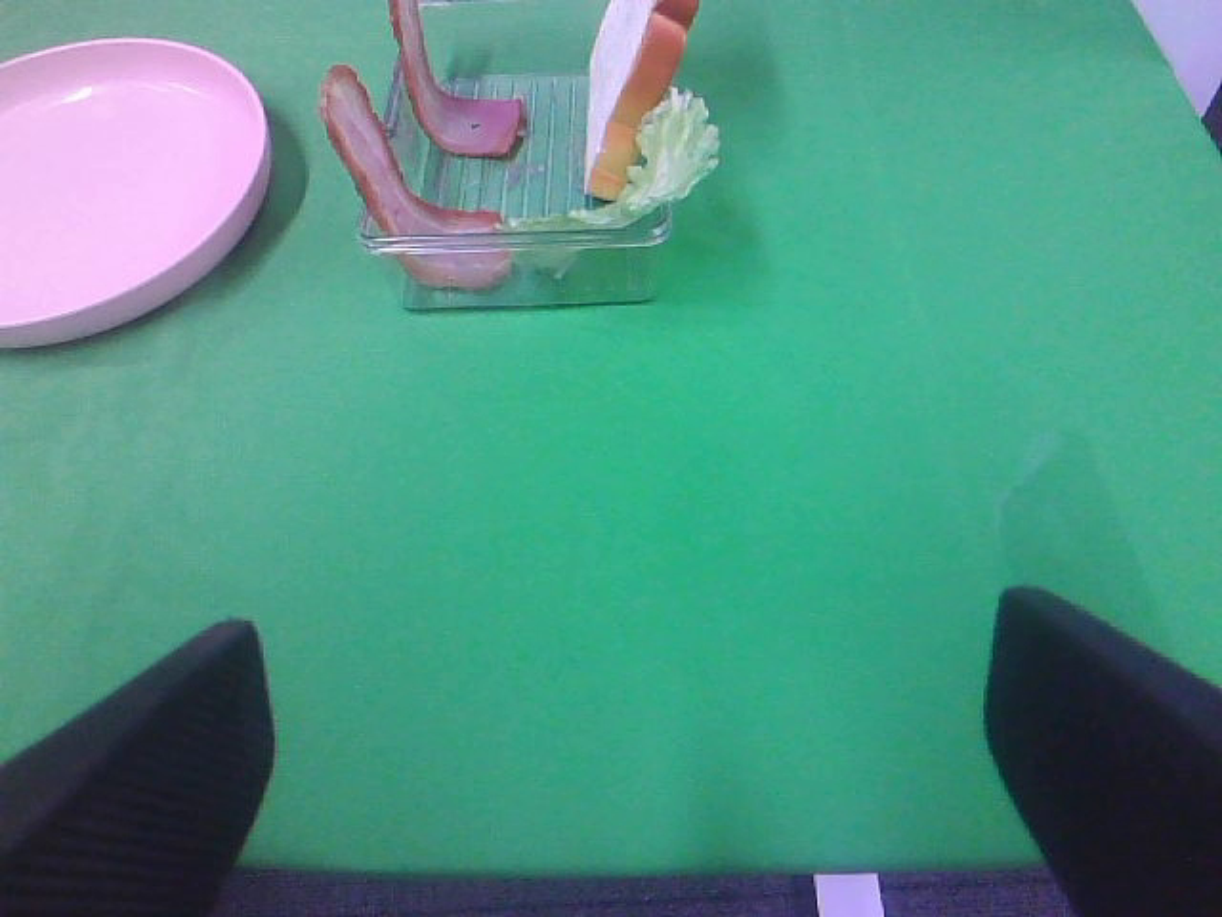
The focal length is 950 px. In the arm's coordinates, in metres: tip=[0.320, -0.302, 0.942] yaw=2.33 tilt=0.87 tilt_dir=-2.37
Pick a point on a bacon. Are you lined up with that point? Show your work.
Bacon: at (384, 182)
Spot straight below the gripper: (601, 844)
Gap right in the picture: about -0.095 m
Gap up in the picture: about 0.266 m
Picture right, in the arm's axes = (cos(yaw), sin(yaw)) = (cos(2.33), sin(2.33)) = (-0.688, 0.725)
Picture up, in the arm's axes = (-sin(yaw), cos(yaw)) = (-0.725, -0.688)
Move = gap right * picture right + gap up * picture up = -0.095 * (-0.688, 0.725) + 0.266 * (-0.725, -0.688) = (-0.127, -0.252) m
Target = tip + move = (0.320, -0.302) + (-0.127, -0.252) = (0.193, -0.554) m
Distance to move = sqrt((-0.127)^2 + (-0.252)^2) = 0.282 m
Lined up (within 0.02 m)? 0.282 >= 0.02, so no
